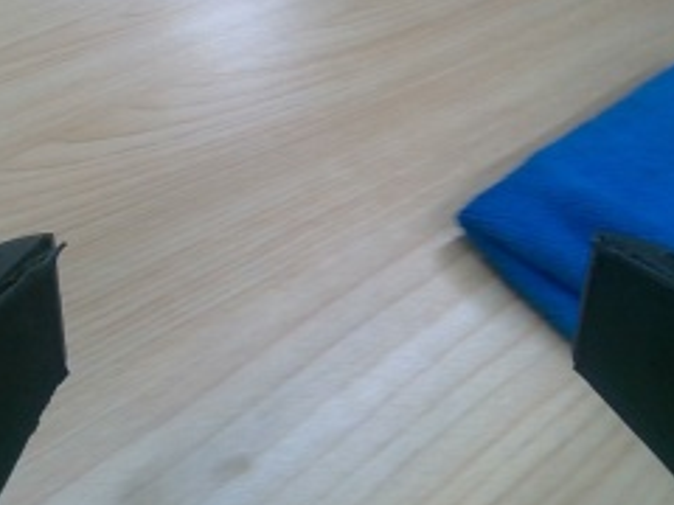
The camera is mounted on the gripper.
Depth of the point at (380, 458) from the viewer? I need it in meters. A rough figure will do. 0.15 m
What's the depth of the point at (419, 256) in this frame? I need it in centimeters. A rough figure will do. 19 cm
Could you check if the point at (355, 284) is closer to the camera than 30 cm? yes
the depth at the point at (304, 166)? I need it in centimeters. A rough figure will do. 20 cm
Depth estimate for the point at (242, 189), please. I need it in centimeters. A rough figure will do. 19 cm
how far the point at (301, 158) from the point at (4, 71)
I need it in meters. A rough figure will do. 0.12 m
